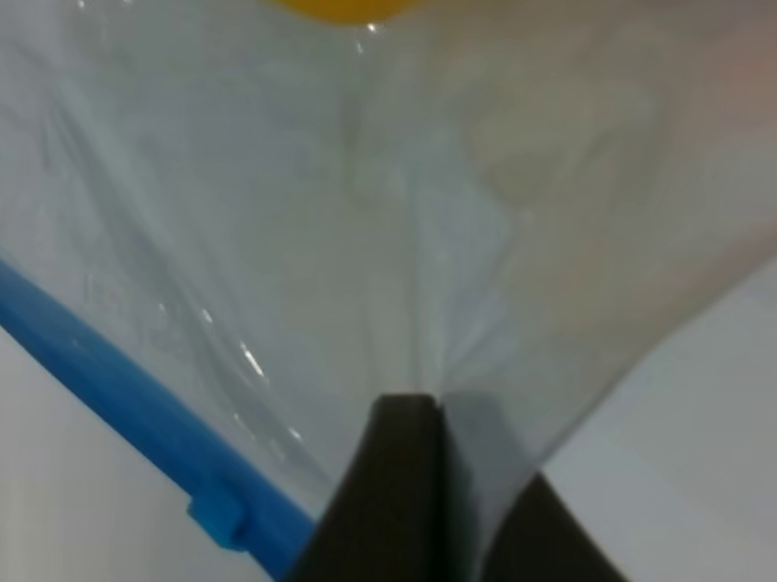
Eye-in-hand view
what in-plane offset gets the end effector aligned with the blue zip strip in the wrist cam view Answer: Left: 0.044 meters, then down: 0.116 meters
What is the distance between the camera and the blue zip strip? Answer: 0.292 meters
